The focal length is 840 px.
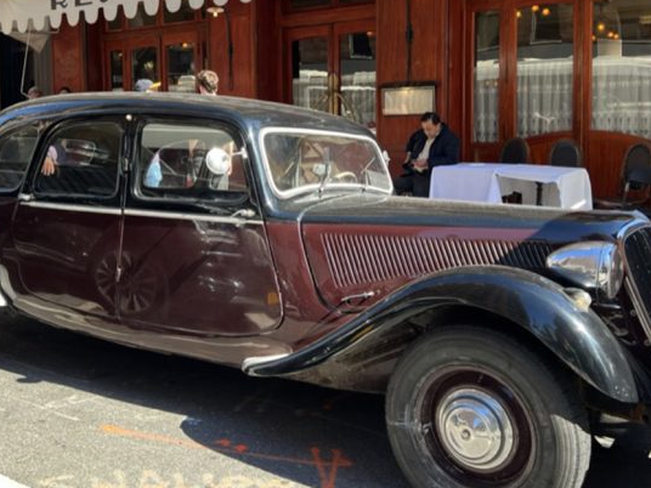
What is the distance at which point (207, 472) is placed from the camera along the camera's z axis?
3644 millimetres

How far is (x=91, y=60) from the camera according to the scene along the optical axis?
13.8 m

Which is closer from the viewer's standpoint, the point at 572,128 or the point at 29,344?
the point at 29,344

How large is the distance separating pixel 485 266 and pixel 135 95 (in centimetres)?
232

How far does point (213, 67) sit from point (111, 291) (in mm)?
8109

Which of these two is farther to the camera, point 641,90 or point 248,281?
point 641,90

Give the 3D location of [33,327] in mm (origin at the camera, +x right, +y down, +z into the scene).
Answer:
(-2244, 639, 6336)

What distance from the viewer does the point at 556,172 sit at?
765cm

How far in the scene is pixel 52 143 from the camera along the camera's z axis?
489cm

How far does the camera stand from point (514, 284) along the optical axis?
10.2 feet

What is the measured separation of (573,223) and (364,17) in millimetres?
7979

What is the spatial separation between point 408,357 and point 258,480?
34.6 inches

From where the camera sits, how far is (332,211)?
3.95m

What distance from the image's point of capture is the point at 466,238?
3553mm

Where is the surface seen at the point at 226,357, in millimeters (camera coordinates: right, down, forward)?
(-481, 552, 4049)

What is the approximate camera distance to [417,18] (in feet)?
32.8

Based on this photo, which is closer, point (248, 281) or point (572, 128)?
point (248, 281)

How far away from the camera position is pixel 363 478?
3.62 m

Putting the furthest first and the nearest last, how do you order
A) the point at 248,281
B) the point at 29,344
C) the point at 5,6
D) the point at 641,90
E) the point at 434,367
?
the point at 5,6
the point at 641,90
the point at 29,344
the point at 248,281
the point at 434,367

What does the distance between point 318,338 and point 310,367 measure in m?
0.22

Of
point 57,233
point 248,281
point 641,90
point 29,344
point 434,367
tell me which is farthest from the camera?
point 641,90

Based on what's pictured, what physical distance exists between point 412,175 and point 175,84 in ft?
17.3

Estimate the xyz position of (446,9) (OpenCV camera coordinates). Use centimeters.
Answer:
(139, -271, 974)
